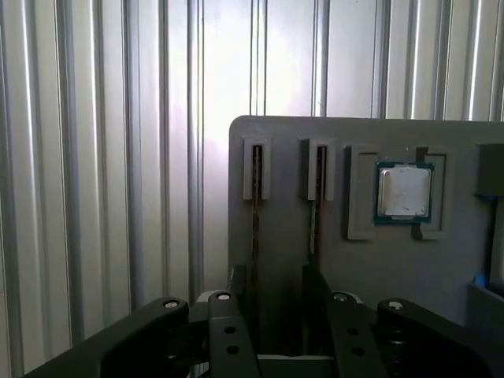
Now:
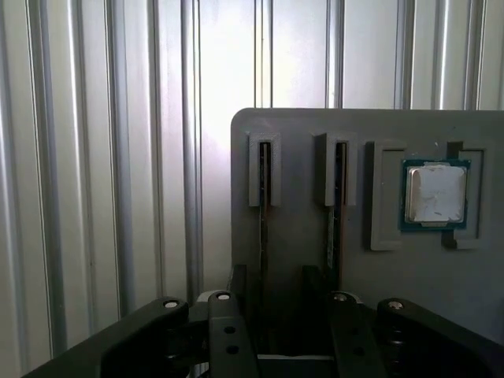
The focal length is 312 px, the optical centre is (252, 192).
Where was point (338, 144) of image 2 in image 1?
[319, 148]
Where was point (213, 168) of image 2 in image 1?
[213, 168]
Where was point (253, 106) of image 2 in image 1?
[249, 111]
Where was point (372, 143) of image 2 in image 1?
[349, 147]
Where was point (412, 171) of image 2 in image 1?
[384, 172]
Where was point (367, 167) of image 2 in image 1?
[346, 168]
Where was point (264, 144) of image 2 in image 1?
[257, 147]
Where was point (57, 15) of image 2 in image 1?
[81, 33]
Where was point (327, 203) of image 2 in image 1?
[309, 198]
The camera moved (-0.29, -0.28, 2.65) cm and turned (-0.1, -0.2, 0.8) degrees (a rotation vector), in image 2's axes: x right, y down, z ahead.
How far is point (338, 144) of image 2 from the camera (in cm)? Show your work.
Match in image 1: (319, 148)
Lens distortion: small
Corrected for the turn = (319, 148) rotated by (0.1, 0.2, -0.8) degrees = (320, 146)
Disparity in x = 320 - 338 = -18 px
Pixels from centre = 320 - 252 = 68 px
Depth = (focal length * move right - pixels from centre * move ahead) / disparity = (312 * (-0.29) - 68 * 2.65) / (-18) = (-90.48 - 180.2) / (-18) = -270.68 / (-18) = 15.0 cm
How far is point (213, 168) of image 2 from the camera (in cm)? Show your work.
Match in image 1: (213, 168)
Lens distortion: small
Corrected for the turn = (213, 168) rotated by (0.1, 0.2, -0.8) degrees = (214, 168)
Disparity in x = 214 - 213 = 1 px, too small to triangulate
Depth: about 17.1 cm
